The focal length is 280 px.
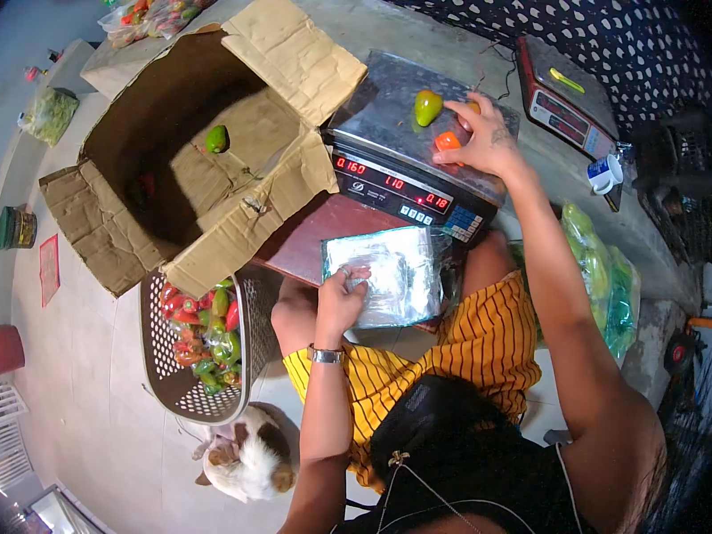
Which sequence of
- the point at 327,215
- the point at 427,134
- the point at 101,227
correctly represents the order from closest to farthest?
the point at 101,227 < the point at 427,134 < the point at 327,215

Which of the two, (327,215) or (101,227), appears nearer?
(101,227)

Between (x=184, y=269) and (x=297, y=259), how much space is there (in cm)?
21.9

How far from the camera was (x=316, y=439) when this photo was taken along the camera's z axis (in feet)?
1.200

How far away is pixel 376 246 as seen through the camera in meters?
0.522

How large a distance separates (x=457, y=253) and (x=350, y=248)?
211mm

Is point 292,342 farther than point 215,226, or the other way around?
point 292,342

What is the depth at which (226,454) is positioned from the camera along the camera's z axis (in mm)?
664

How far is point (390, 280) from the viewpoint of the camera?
521mm

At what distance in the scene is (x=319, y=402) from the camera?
39.3 centimetres

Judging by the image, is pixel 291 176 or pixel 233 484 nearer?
pixel 291 176

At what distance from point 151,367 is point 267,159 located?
0.602 metres

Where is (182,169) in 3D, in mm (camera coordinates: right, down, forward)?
(-385, -219, 499)

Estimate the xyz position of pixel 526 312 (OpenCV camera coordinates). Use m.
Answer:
(0.318, 0.083, 0.434)

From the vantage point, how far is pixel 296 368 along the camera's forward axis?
1.510 ft

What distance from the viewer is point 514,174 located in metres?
0.314

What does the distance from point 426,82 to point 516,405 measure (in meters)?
0.623

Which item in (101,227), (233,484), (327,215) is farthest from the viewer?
(233,484)

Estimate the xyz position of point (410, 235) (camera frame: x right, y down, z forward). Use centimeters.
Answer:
(10.4, -5.9, 51.6)

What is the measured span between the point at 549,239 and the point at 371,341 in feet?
2.698

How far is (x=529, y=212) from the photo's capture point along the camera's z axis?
30.5 centimetres

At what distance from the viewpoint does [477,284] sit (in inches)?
19.59

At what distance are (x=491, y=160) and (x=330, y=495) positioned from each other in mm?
516
